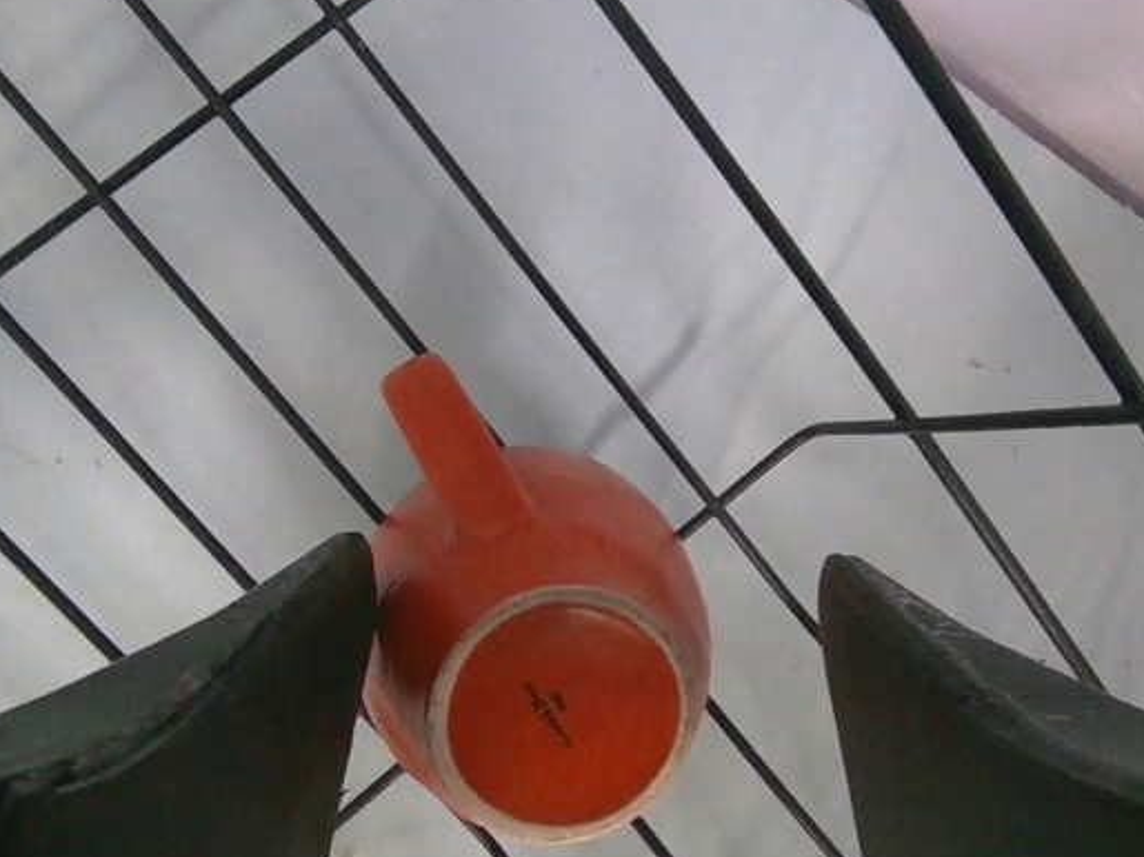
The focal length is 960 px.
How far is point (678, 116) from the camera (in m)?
0.213
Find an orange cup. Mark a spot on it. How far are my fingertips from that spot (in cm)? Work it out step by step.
Where the fingertips would meet: pixel (597, 582), depth ~ 14.9 cm
Orange cup: pixel (540, 647), depth ~ 12.6 cm
Ahead = object depth - fingertip depth = 12.6 - 14.9 = -2.3 cm
Right of the fingertips ~ -0.7 cm
Down from the fingertips ~ 0.6 cm
Distance = sqrt(ahead**2 + right**2 + down**2) = sqrt((-2.3)**2 + (-0.7)**2 + 0.6**2) = 2.5 cm
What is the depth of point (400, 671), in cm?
13.5
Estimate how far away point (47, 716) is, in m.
0.084
